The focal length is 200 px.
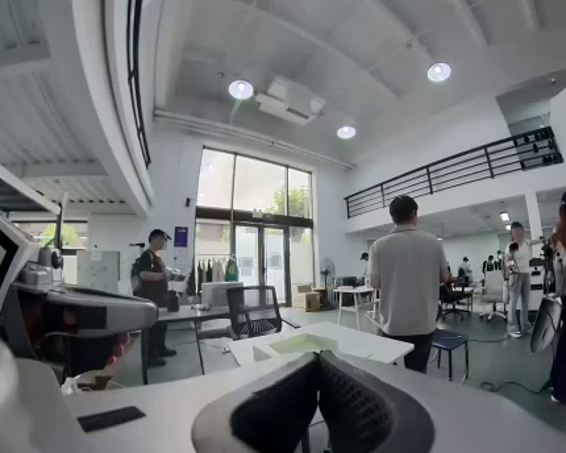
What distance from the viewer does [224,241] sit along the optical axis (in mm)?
5581

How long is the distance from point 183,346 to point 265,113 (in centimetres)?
658.0

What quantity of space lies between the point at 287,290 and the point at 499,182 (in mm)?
6402

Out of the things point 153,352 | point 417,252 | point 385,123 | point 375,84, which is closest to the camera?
point 417,252

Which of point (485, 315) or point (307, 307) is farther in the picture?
point (307, 307)

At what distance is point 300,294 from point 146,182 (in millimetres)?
4684

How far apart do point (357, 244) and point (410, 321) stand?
672.9 cm

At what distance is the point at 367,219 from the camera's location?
635.5 cm

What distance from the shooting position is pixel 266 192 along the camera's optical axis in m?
6.492

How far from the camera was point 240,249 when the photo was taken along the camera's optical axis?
576.2cm

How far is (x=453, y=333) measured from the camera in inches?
54.07

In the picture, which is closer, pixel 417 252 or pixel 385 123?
pixel 417 252

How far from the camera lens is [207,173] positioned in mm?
5726

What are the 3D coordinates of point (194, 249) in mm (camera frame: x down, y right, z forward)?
(545, -2270, 4987)

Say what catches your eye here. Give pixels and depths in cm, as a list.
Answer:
- table (321, 341): 90.0 cm

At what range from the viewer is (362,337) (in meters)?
0.971

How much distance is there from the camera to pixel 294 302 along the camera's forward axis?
230.40 inches

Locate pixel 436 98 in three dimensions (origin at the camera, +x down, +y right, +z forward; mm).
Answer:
(-3922, 4199, 4329)
